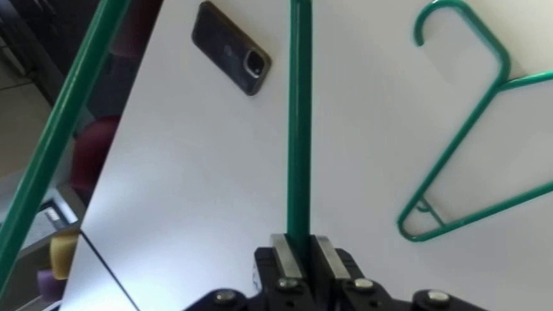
[INFO] the phone at pixel (222, 41) maximum length: 0.149 m
[INFO] the phone at pixel (222, 41) observed depth: 0.677 m
